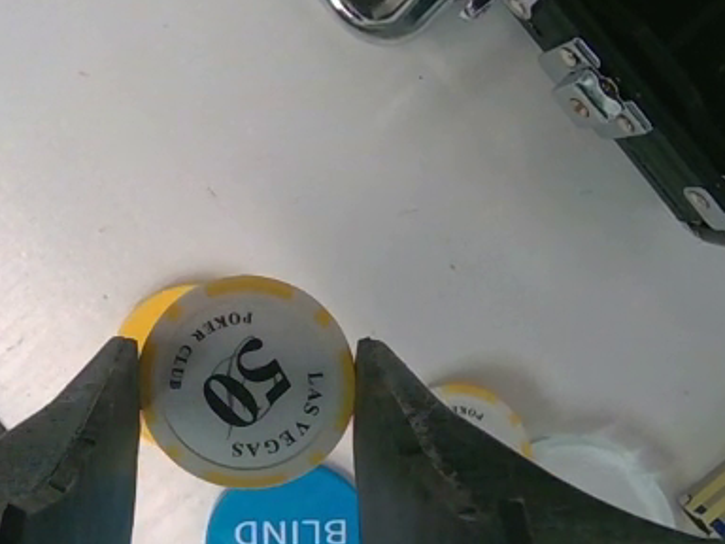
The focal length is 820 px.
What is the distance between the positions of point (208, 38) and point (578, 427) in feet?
0.51

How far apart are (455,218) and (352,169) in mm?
33

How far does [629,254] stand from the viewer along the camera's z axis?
0.24 m

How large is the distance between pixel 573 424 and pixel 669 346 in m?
0.04

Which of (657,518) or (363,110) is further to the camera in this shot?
(657,518)

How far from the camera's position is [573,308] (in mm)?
244

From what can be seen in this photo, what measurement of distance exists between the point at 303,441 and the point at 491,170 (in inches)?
4.55

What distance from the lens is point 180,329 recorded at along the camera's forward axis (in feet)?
0.46

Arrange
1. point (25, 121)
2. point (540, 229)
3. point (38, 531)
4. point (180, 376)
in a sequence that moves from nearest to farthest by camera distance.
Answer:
point (38, 531) < point (180, 376) < point (25, 121) < point (540, 229)

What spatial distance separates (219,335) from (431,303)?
106 millimetres

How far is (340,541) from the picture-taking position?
0.24 metres

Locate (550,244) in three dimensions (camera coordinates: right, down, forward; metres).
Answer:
(0.052, -0.008, 0.240)

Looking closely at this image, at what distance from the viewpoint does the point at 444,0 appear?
19.7cm

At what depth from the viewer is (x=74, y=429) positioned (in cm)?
9.4

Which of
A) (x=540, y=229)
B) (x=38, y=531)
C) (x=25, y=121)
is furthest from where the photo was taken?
(x=540, y=229)

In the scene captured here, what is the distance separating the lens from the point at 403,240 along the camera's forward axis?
23.5 centimetres

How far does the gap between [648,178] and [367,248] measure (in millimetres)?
77

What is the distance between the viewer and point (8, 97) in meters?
0.21

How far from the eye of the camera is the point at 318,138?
228mm

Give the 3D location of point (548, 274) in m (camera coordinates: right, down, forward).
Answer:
(0.052, 0.001, 0.241)

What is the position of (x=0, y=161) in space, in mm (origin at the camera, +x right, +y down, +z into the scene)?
(-102, -31, 217)

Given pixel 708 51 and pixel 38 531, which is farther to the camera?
pixel 708 51
